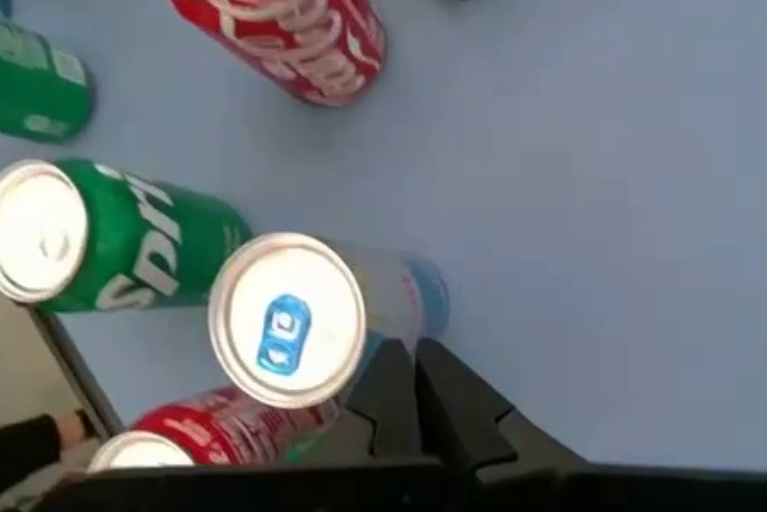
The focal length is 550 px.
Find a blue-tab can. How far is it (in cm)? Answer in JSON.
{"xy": [315, 298], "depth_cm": 16.1}
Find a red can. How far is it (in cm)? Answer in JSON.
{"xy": [284, 11], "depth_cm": 20.7}
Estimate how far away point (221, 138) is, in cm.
32.1
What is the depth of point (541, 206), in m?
0.255
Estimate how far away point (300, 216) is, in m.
0.302
